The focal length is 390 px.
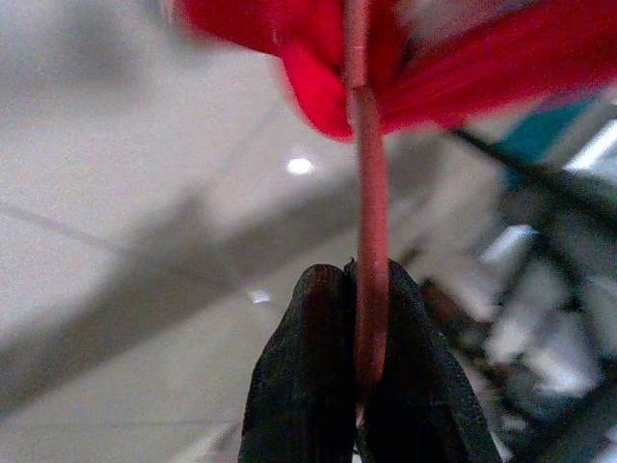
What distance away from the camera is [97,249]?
75.0 cm

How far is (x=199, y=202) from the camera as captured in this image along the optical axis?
813 millimetres

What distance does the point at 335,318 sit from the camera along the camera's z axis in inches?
2.78

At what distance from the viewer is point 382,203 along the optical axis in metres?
0.067

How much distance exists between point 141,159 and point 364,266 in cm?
71.1

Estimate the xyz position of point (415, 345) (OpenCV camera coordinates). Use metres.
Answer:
(0.018, 0.020, 0.065)

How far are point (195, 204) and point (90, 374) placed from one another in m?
0.498

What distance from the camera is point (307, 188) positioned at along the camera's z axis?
0.946 m

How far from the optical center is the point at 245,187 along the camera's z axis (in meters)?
0.853

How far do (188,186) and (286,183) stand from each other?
22.8 centimetres

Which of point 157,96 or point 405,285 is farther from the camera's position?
point 157,96

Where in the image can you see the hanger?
(367, 183)

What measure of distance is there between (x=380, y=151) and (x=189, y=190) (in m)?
0.761

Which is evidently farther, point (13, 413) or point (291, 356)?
point (13, 413)

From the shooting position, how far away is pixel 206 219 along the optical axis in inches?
33.34

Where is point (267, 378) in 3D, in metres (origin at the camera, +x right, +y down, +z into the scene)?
(-0.007, 0.026, 0.066)

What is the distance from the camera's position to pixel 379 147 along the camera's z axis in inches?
2.78

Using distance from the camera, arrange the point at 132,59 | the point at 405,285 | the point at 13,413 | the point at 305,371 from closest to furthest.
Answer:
the point at 305,371, the point at 405,285, the point at 132,59, the point at 13,413
